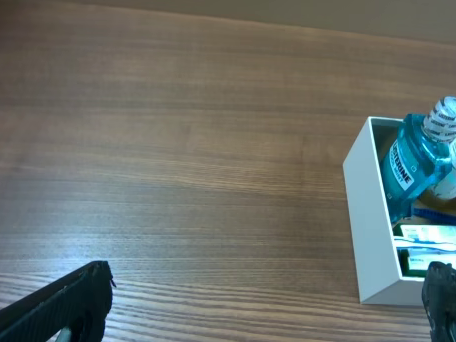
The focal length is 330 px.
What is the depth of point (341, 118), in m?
0.508
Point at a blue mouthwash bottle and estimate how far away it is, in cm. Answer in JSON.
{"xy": [416, 161], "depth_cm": 32.4}
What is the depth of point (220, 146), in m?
0.454
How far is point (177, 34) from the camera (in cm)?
58.3
